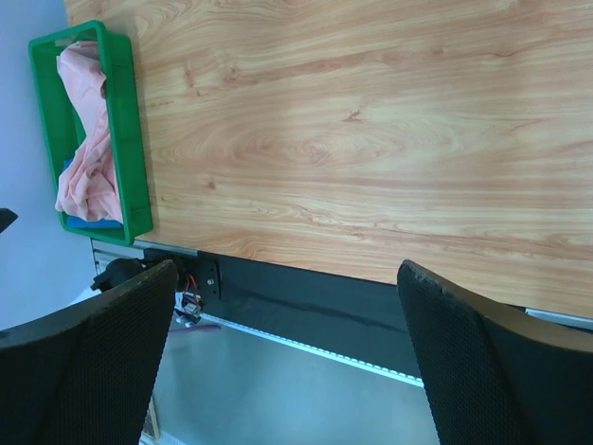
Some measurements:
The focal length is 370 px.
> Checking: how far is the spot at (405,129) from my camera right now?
40.4 centimetres
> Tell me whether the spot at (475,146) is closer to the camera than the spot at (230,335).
yes
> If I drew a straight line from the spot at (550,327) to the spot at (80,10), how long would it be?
86.0 centimetres
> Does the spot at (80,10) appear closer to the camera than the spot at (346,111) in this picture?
no
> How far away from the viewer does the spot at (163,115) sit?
61.2 centimetres
